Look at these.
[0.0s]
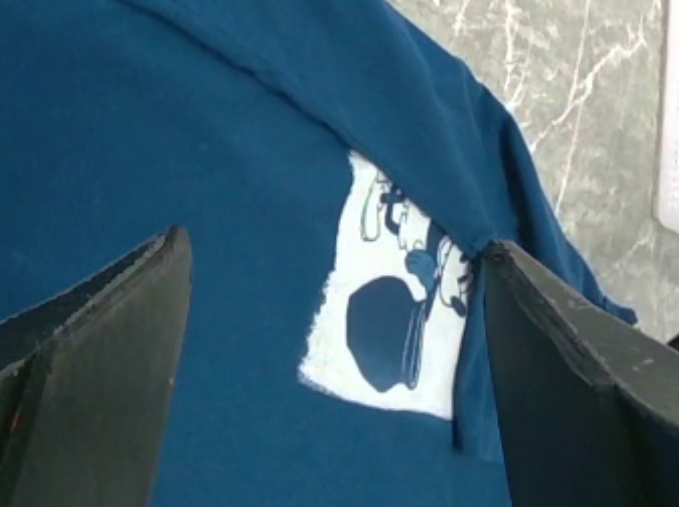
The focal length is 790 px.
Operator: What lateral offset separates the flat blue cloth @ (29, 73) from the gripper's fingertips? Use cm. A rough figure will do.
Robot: 10 to the left
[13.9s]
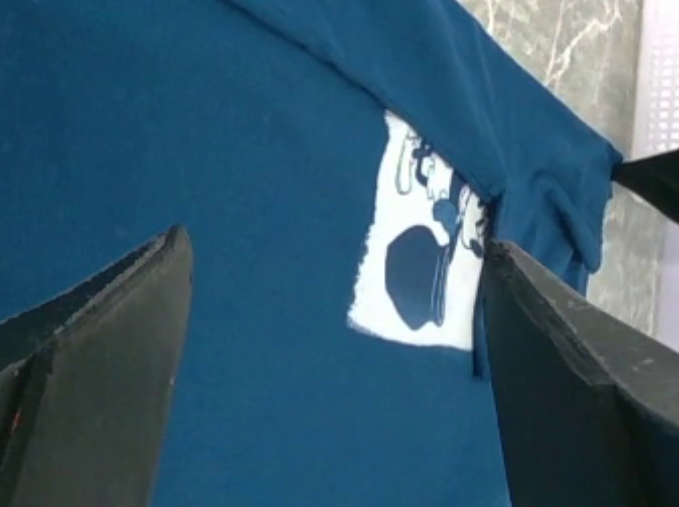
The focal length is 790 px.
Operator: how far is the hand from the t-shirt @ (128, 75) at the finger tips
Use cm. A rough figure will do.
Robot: 16
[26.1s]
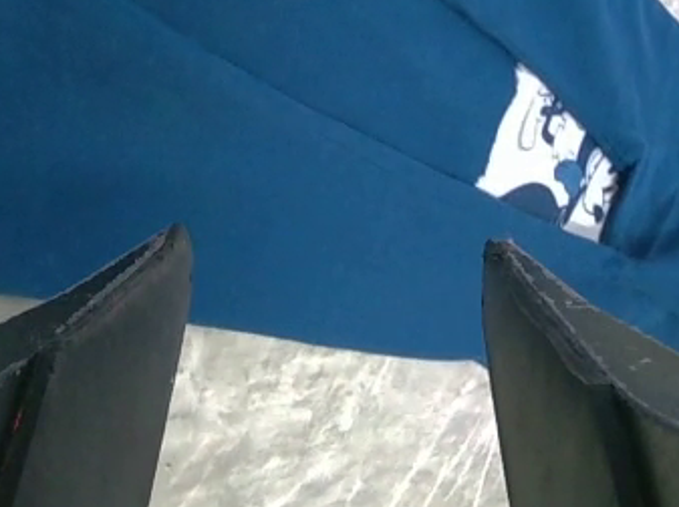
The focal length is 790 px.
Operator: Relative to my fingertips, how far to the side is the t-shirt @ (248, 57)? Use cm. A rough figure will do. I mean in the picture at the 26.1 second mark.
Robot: 4 to the left
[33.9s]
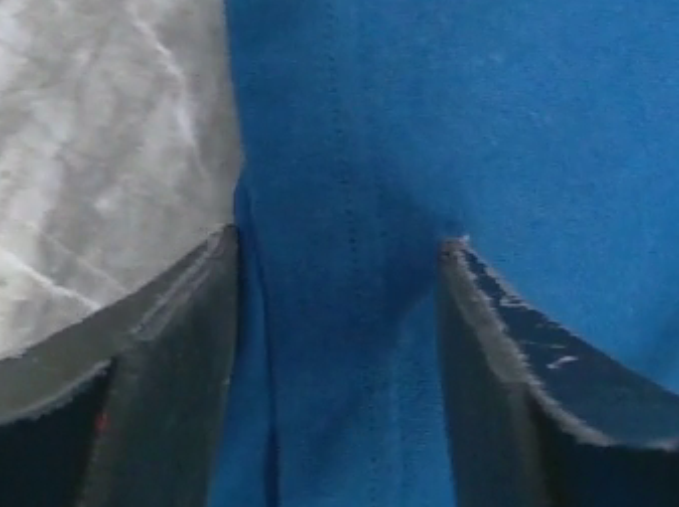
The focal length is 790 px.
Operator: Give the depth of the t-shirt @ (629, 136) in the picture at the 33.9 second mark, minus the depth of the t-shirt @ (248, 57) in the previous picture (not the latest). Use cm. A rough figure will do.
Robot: -13
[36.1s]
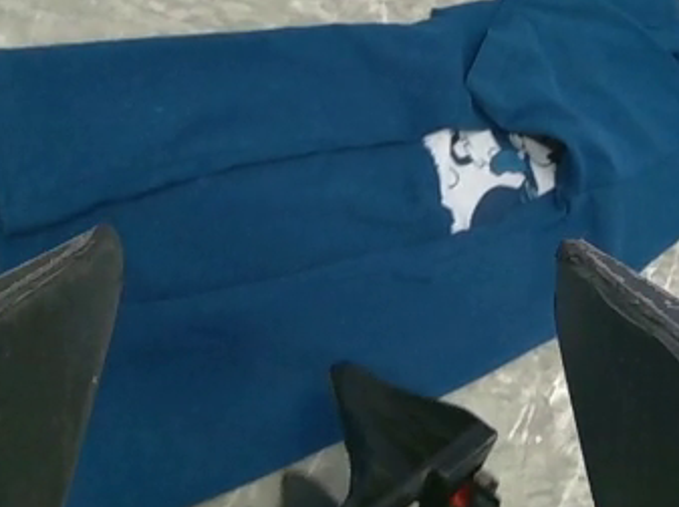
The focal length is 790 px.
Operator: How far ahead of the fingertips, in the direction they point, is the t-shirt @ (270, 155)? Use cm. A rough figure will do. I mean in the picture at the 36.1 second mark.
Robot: 21
